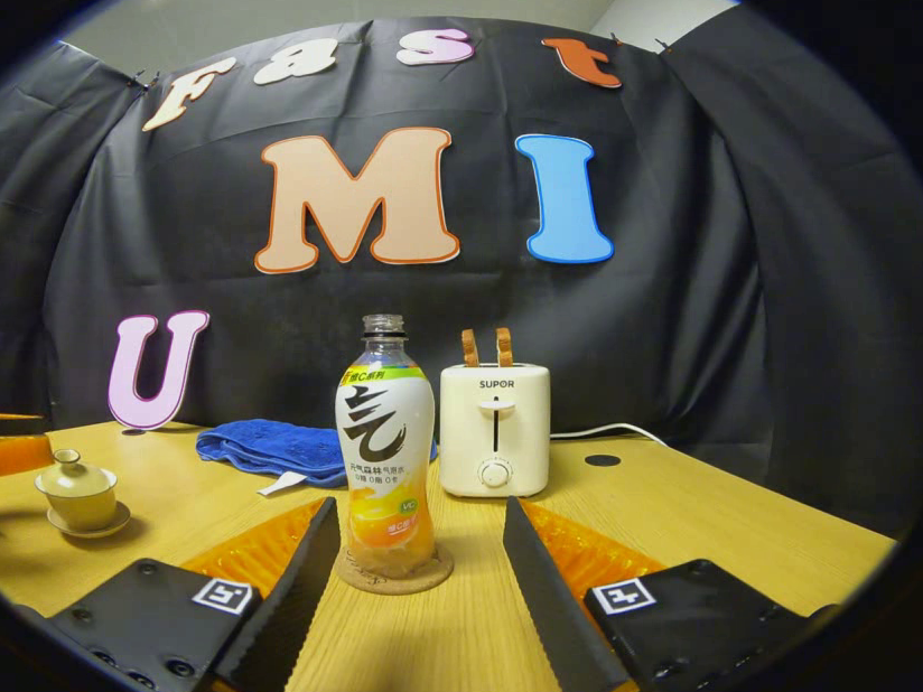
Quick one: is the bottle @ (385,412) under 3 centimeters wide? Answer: no
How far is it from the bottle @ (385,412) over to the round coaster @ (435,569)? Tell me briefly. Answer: It comes to 15.6 centimeters.
